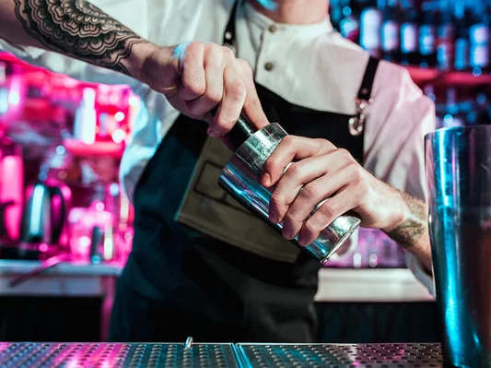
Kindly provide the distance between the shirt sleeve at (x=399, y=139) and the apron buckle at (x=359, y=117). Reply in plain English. Straight line: 5.6 cm.
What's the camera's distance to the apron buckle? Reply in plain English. About 103.0 cm from the camera.
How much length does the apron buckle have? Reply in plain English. Somewhere around 4.6 cm.
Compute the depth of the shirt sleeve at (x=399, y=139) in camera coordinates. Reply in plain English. About 102.4 cm from the camera.
